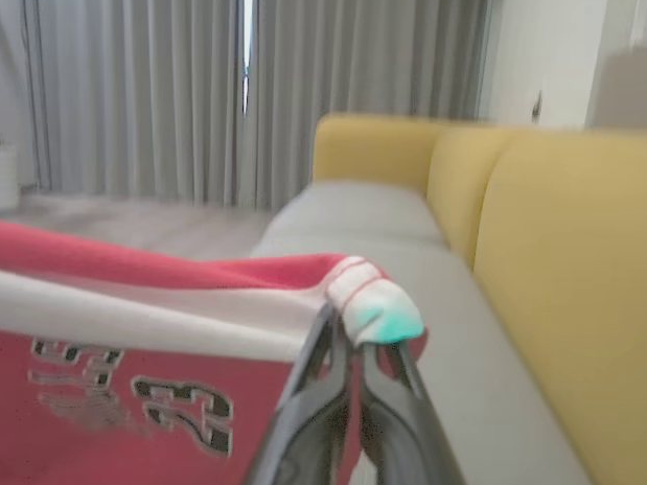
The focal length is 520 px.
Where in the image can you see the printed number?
[183, 409]

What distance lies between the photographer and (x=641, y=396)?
0.47 metres

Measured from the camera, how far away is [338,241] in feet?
4.14

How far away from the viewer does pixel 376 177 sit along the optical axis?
2.55 m

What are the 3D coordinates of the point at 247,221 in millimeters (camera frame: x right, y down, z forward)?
(-449, -123, 3104)

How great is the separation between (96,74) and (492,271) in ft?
10.33

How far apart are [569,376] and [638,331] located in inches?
6.22

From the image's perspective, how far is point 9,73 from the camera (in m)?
3.30

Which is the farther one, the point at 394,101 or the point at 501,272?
the point at 394,101

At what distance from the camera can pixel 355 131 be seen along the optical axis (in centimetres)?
254.2

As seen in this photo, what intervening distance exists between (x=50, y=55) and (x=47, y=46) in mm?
58

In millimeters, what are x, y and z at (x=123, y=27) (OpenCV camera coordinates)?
(-1243, -1338, 3357)

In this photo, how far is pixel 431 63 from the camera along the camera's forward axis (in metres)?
3.21

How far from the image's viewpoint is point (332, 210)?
1.75m

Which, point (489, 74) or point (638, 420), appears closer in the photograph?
point (638, 420)

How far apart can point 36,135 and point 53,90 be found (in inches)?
12.84

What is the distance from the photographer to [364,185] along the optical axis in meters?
2.42

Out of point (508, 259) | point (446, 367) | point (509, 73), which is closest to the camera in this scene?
point (446, 367)
